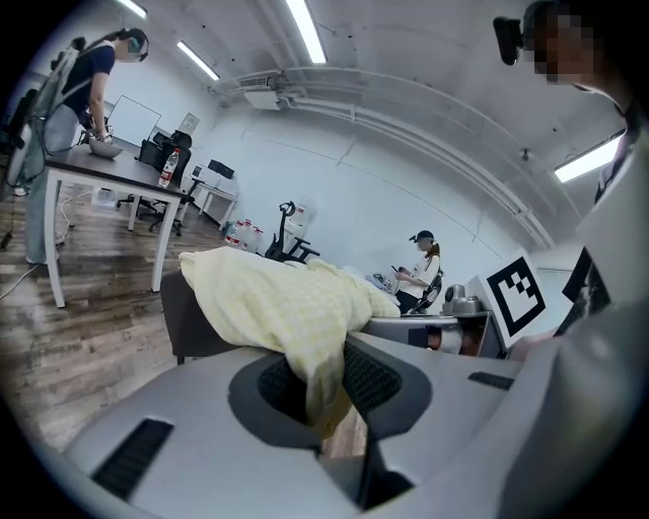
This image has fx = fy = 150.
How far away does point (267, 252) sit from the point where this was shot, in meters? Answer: 1.71 m
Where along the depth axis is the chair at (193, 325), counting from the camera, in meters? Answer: 0.27 m
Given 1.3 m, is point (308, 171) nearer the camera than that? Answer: no
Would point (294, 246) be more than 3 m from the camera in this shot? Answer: no
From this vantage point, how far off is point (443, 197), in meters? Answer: 1.90 m
